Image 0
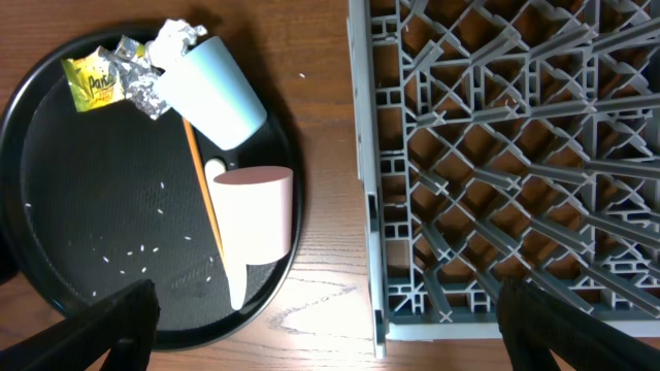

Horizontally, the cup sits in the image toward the left.
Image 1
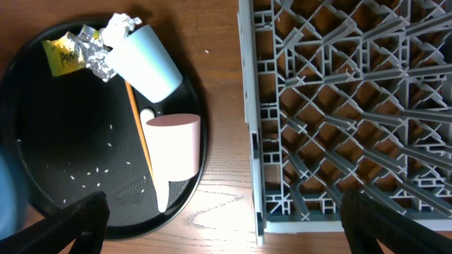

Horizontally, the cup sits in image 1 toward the left.
